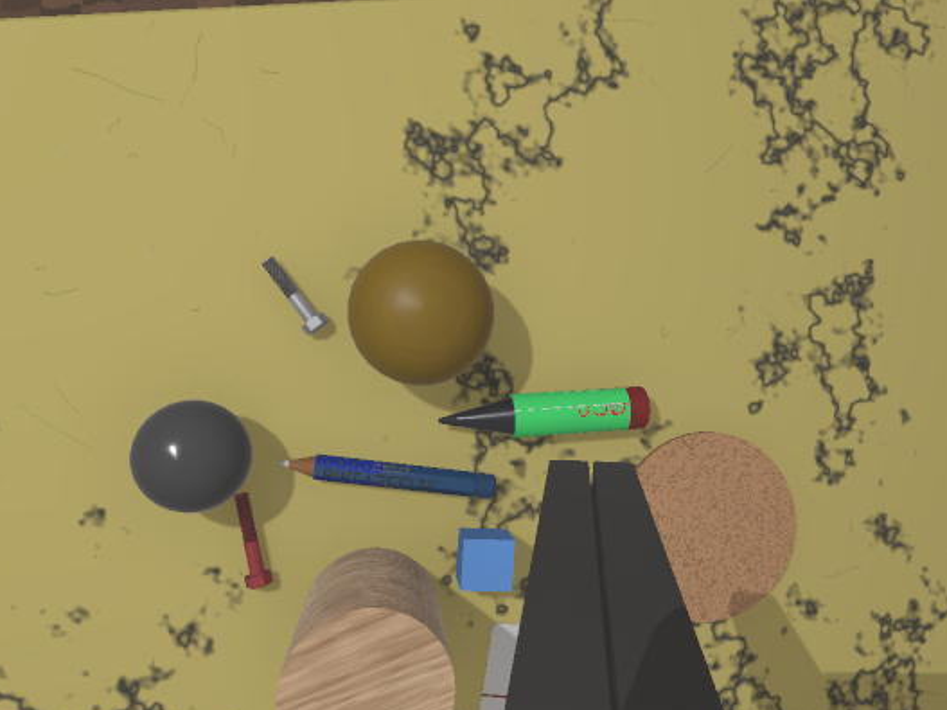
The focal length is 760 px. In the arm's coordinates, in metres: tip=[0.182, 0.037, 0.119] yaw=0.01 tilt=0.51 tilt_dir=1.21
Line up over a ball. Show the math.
Ball: at (421, 311)
Going straight down, the gripper lands at: (478, 414)
Offset right in the picture ≈ -0.027 m
Offset up in the picture ≈ 0.038 m
Picture right, in the arm's axes = (cos(yaw), sin(yaw)) = (cos(0.01), sin(0.01)) = (1.000, 0.010)
Picture up, in the arm's axes = (-sin(yaw), cos(yaw)) = (-0.010, 1.000)
Move = offset right × picture right + offset up × picture up = -0.027 × (1.000, 0.010) + 0.038 × (-0.010, 1.000) = (-0.027, 0.038) m
New position = tip + move = (0.182, 0.037) + (-0.027, 0.038) = (0.155, 0.075) m
Distance to move = √((-0.027)² + 0.038²) = 0.047 m
Lined up before moving (within 0.02 m)? 0.047 ≥ 0.02, so no
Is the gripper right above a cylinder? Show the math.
Cylinder: at (367, 669)
Going straight down, the gripper lands at: (478, 414)
Offset right in the picture ≈ -0.041 m
Offset up in the picture ≈ -0.079 m
Picture right, in the arm's axes = (cos(yaw), sin(yaw)) = (cos(0.01), sin(0.01)) = (1.000, 0.010)
Picture up, in the arm's axes = (-sin(yaw), cos(yaw)) = (-0.010, 1.000)
Move = offset right × picture right + offset up × picture up = -0.041 × (1.000, 0.010) + (-0.079) × (-0.010, 1.000) = (-0.040, -0.079) m
New position = tip + move = (0.182, 0.037) + (-0.040, -0.079) = (0.142, -0.042) m
Distance to move = √((-0.040)² + (-0.079)²) = 0.089 m
Lined up (within 0.02 m)? 0.089 ≥ 0.02, so no
